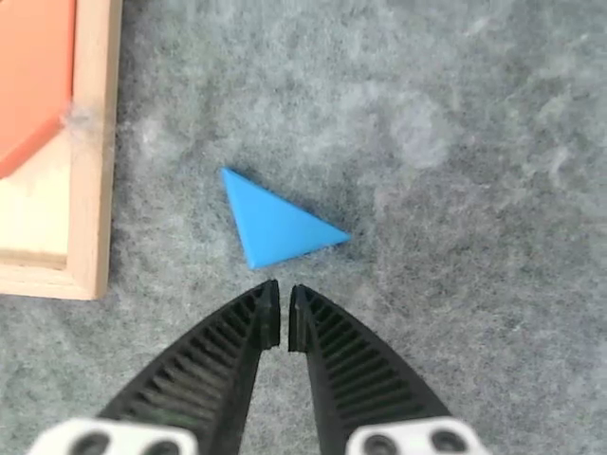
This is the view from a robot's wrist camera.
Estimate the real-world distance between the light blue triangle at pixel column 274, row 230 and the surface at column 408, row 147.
The light blue triangle at pixel column 274, row 230 and the surface at column 408, row 147 are 2.1 inches apart.
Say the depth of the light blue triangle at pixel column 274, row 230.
The light blue triangle at pixel column 274, row 230 is at a depth of 5.4 inches.
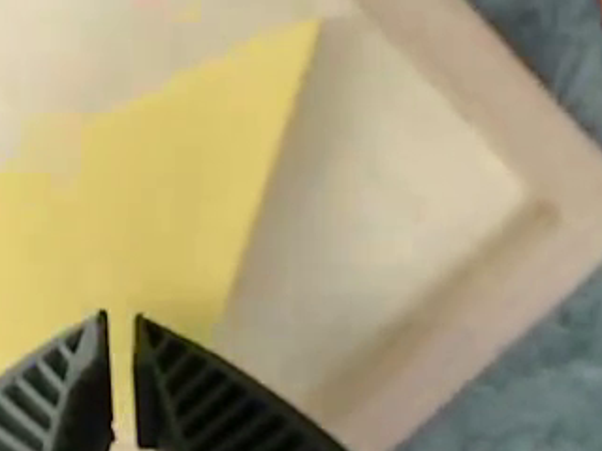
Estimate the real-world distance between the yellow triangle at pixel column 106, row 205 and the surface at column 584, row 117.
The yellow triangle at pixel column 106, row 205 and the surface at column 584, row 117 are 2.9 inches apart.
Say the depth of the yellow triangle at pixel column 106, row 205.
The yellow triangle at pixel column 106, row 205 is at a depth of 4.9 inches.
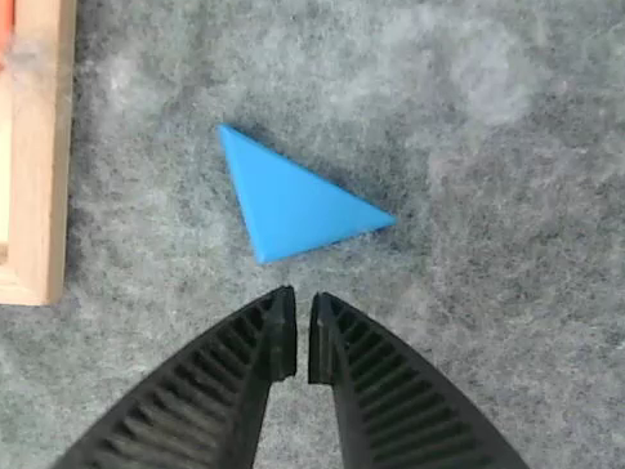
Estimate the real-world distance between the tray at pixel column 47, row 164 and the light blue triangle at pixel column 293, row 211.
The tray at pixel column 47, row 164 and the light blue triangle at pixel column 293, row 211 are 2.2 inches apart.
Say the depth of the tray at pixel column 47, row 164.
The tray at pixel column 47, row 164 is at a depth of 5.3 inches.
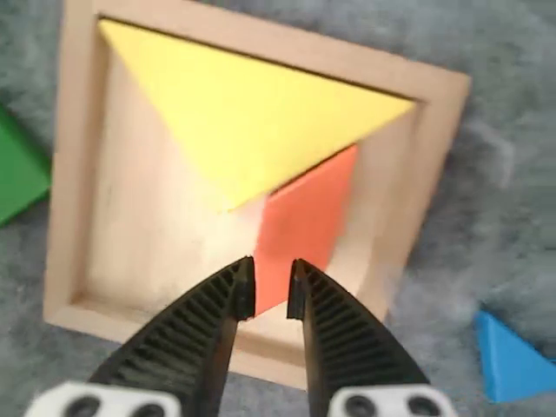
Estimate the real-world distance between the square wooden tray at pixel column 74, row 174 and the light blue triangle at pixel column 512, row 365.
The square wooden tray at pixel column 74, row 174 and the light blue triangle at pixel column 512, row 365 are 6.6 inches apart.
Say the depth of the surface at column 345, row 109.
The surface at column 345, row 109 is at a depth of 4.8 inches.
